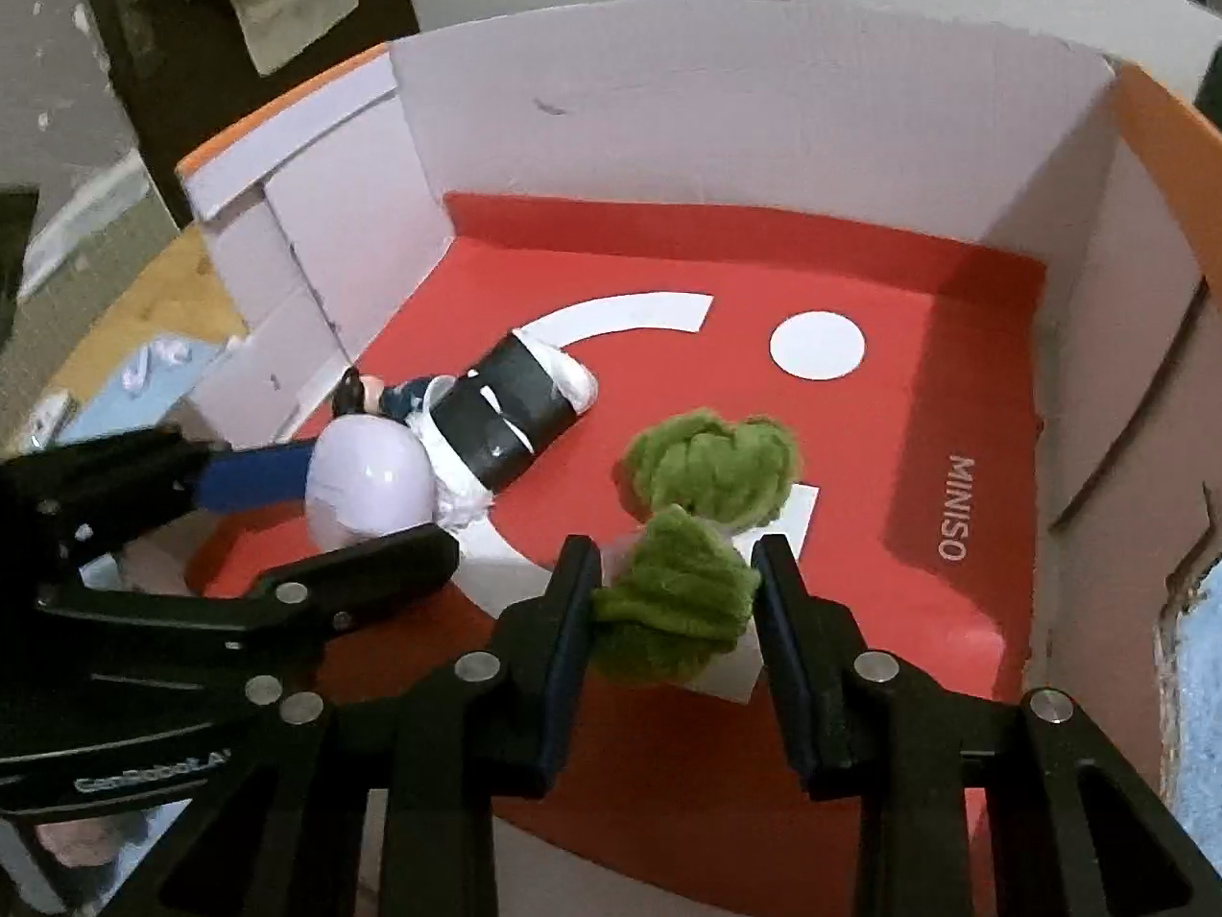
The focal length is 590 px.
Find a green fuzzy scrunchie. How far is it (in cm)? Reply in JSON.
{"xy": [731, 476], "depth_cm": 14.4}
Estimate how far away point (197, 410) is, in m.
0.160
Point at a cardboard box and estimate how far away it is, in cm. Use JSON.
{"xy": [1105, 333], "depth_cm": 13.4}
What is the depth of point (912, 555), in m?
0.141
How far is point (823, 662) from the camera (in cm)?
7.8
